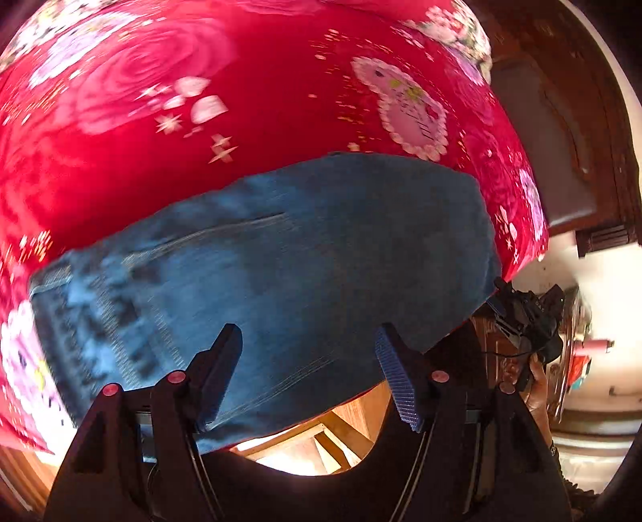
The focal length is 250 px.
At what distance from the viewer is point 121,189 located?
17.8cm

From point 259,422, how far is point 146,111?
33.7 cm

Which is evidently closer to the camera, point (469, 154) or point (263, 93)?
point (263, 93)

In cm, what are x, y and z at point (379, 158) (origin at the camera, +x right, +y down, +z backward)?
(8.0, -12.2, -25.9)

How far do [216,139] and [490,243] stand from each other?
0.440 metres

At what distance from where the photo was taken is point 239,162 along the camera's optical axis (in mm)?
225

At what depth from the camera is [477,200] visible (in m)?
0.343

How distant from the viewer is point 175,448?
0.044 metres

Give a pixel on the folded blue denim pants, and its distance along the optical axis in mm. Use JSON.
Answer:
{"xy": [281, 257], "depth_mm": 195}

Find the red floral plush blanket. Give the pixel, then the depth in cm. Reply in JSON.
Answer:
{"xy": [261, 100], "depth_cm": 23.8}

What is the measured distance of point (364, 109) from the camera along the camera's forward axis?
299 mm

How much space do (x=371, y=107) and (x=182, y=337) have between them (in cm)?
36.9

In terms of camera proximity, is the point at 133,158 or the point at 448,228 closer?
the point at 133,158

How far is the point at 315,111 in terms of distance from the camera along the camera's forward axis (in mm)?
264

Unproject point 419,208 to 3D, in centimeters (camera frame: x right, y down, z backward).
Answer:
(13.1, -6.7, -27.3)

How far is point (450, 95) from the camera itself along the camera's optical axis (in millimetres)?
422

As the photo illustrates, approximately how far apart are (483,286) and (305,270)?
1.025ft

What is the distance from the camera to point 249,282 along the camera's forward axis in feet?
0.595

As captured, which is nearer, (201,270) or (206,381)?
(206,381)
